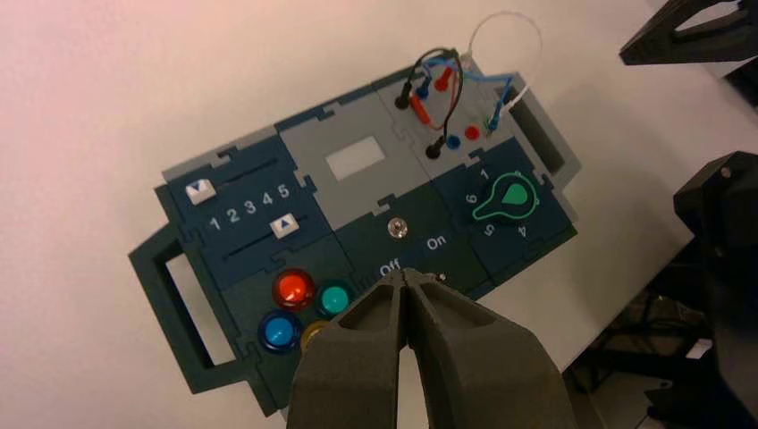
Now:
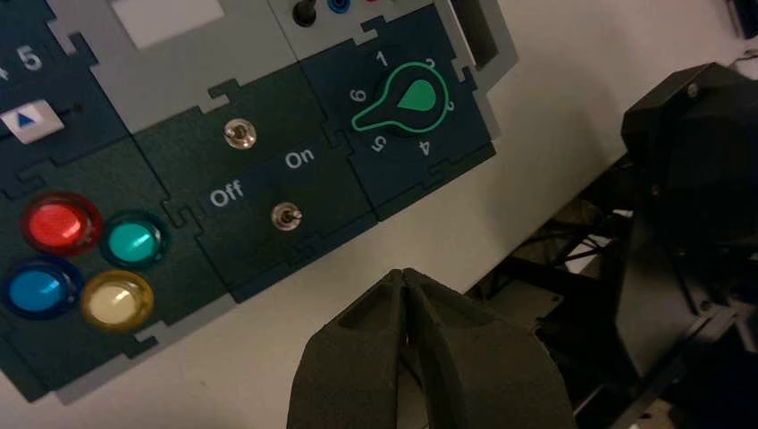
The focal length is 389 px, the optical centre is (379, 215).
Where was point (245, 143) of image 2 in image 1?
[400, 233]
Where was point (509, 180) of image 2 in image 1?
[593, 261]
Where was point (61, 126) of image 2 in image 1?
[297, 228]
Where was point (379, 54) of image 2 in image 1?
[482, 171]
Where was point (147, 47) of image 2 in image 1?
[342, 180]
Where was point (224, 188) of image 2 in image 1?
[389, 264]
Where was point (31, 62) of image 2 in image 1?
[284, 193]
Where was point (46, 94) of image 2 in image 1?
[291, 210]
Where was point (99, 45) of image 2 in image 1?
[318, 180]
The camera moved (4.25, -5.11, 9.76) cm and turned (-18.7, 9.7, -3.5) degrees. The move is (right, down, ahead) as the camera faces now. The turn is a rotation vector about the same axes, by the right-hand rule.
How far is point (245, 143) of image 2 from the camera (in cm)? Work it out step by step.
Same point in image 1: (400, 233)
Lens distortion: small
Corrected for the turn = (400, 233) rotated by (18.7, -9.7, 3.5) degrees = (336, 102)
Disparity in x = 336 − 245 = 91 px
Pixels from centre = 336 − 379 = -43 px
Depth = (focal length × move right − pixels from centre × move ahead) / disparity = (389 × 4.25 − (-43) × 9.76) / 91 = (1653.25 − (-419.68)) / 91 = 2072.93 / 91 = 22.8 cm
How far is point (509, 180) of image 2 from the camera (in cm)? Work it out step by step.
Same point in image 1: (593, 261)
Lens distortion: small
Corrected for the turn = (593, 261) rotated by (18.7, -9.7, 3.5) degrees = (516, 144)
Disparity in y = 144 − 180 = -36 px
Pixels from centre = 144 − 215 = -71 px
Depth = (focal length × move down − pixels from centre × move ahead) / disparity = (389 × (-5.11) − (-71) × 9.76) / (-36) = (-1987.79 − (-692.96)) / (-36) = -1294.83 / (-36) = 36.0 cm
